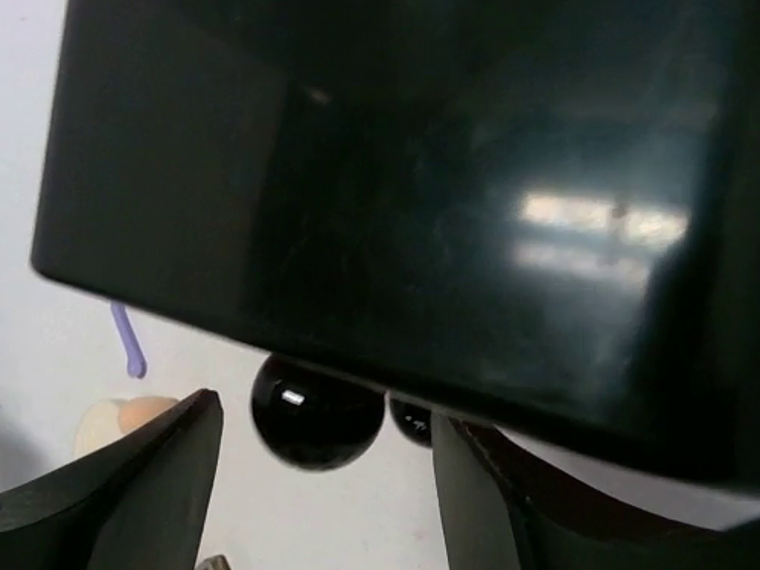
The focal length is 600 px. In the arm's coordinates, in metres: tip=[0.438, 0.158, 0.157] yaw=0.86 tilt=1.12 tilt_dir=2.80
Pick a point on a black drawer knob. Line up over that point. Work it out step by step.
Black drawer knob: at (316, 412)
Spot straight below the gripper: (325, 406)
Gap right in the picture ≈ 0.014 m
Gap up in the picture ≈ -0.001 m
Picture right, in the arm's axes = (cos(yaw), sin(yaw)) = (cos(0.86), sin(0.86)) = (0.652, 0.758)
Picture up, in the arm's axes = (-sin(yaw), cos(yaw)) = (-0.758, 0.652)
Move = gap right × picture right + gap up × picture up = 0.014 × (0.652, 0.758) + (-0.001) × (-0.758, 0.652) = (0.010, 0.010) m
New position = tip + move = (0.438, 0.158) + (0.010, 0.010) = (0.448, 0.168) m
Length of the move = √(0.010² + 0.010²) = 0.014 m
Lined up to begin with (within 0.02 m)? 0.014 < 0.02, so yes
